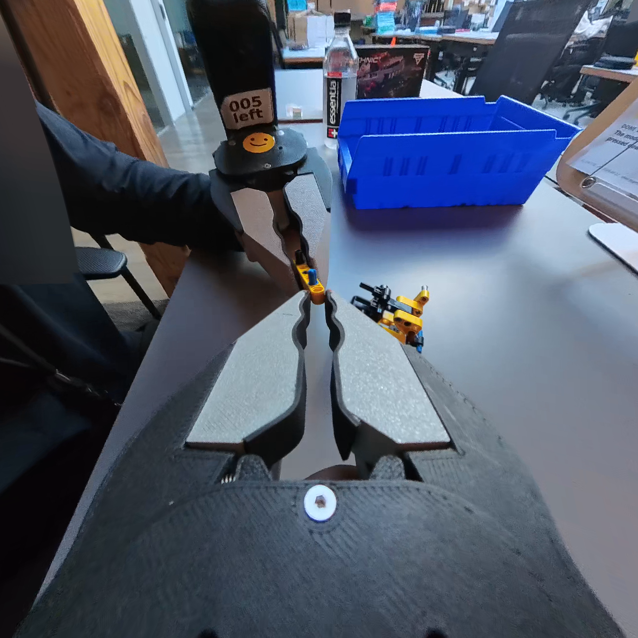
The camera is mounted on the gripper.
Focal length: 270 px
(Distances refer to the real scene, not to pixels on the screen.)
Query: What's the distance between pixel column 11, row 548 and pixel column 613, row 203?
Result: Approximately 686 mm
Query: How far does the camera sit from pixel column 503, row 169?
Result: Approximately 372 mm
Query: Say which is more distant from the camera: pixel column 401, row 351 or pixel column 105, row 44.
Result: Pixel column 105, row 44
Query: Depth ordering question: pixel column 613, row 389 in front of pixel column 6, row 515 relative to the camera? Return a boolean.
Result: True
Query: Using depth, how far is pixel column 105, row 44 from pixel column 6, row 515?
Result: Approximately 1071 mm
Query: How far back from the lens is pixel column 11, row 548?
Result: Approximately 259 mm
